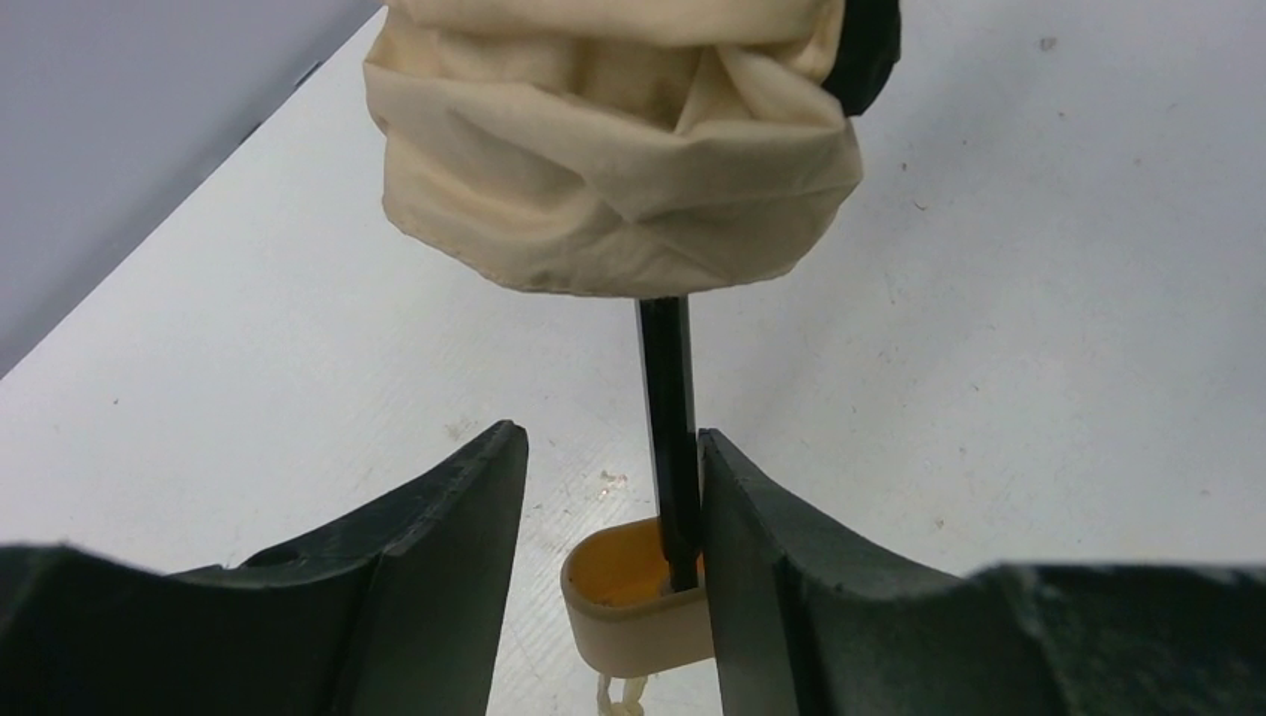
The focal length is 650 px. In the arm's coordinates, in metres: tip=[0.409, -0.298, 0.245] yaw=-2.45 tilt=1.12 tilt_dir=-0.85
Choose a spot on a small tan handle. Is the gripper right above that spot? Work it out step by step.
Small tan handle: at (633, 604)
Spot straight below the gripper: (649, 486)
Offset right in the picture ≈ 0.007 m, ignoring height (the point only appears left of the landing spot because of the viewpoint)
Offset up in the picture ≈ -0.036 m
Picture right, in the arm's axes = (cos(yaw), sin(yaw)) = (cos(-2.45), sin(-2.45)) = (-0.770, -0.638)
Picture up, in the arm's axes = (-sin(yaw), cos(yaw)) = (0.638, -0.770)
Move = offset right × picture right + offset up × picture up = 0.007 × (-0.770, -0.638) + (-0.036) × (0.638, -0.770) = (-0.028, 0.023) m
Target = tip + move = (0.409, -0.298) + (-0.028, 0.023) = (0.381, -0.275) m
Distance to move = √((-0.028)² + 0.023²) = 0.036 m
Lined up (within 0.02 m)? 0.036 ≥ 0.02, so no
